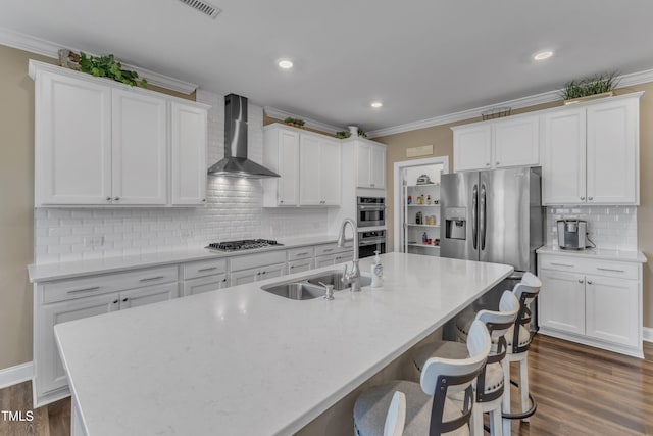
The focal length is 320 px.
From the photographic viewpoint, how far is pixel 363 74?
338 centimetres

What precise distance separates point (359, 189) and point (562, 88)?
2.79 meters

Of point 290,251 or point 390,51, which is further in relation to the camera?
point 290,251

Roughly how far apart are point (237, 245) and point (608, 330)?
12.8 ft

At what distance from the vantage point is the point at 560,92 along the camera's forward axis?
3793mm

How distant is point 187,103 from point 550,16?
324cm

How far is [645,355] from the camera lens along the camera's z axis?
3.04 m

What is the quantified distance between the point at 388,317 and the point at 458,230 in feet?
9.57

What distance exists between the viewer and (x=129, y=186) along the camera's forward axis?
295cm

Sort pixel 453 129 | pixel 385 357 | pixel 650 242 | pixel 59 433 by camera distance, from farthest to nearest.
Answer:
pixel 453 129 > pixel 650 242 > pixel 59 433 > pixel 385 357

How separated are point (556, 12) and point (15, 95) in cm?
424

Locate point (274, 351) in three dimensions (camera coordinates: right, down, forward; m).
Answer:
(-0.18, 0.46, 1.12)

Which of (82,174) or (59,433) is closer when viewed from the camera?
(59,433)

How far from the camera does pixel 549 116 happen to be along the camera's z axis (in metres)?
3.64

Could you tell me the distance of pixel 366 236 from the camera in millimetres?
5176

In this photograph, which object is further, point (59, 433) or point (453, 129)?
point (453, 129)

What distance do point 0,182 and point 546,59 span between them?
15.9 feet

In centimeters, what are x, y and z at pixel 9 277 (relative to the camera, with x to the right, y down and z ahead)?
(-257, 48, 263)

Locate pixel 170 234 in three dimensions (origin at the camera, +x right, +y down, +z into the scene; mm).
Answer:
(-1710, 179, 3561)

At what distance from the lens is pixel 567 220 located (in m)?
3.67

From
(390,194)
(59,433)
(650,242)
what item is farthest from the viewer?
(390,194)

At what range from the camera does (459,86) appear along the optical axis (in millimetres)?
3672

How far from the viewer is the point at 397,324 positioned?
1399 millimetres
